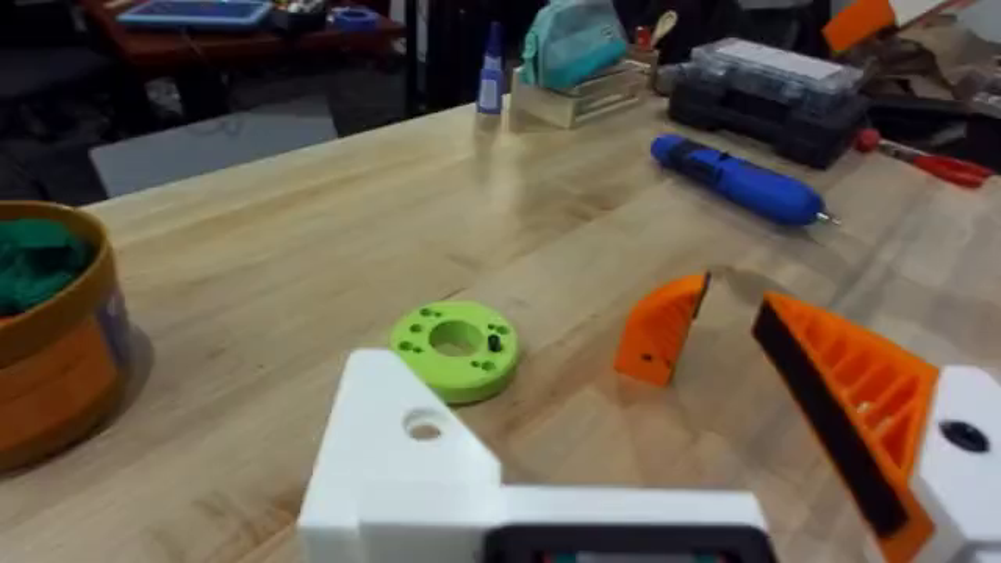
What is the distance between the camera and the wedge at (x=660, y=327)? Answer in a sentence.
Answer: The range from the camera to the wedge at (x=660, y=327) is 0.380 m.
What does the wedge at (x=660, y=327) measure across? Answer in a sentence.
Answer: In reality, the wedge at (x=660, y=327) is 0.039 m wide.
